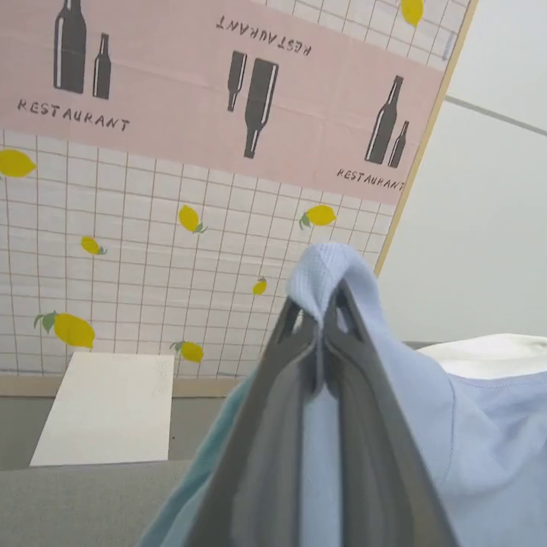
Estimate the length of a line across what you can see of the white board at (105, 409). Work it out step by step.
Actual size ≈ 21.0 cm
Edge pixels: (50, 408), (170, 412)
Apparent size = √((170 - 50)² + (412 - 408)²) = 120 px
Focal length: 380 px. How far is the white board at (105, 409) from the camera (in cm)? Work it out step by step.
Depth = focal length · actual size / apparent size = 380 · 21.0 / 120 = 66.5 cm
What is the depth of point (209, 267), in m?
0.79
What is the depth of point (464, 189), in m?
1.09
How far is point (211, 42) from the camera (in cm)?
61.0
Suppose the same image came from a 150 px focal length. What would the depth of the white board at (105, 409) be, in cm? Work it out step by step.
Depth = focal length · actual size / apparent size = 150 · 21.0 / 120 = 26.2 cm
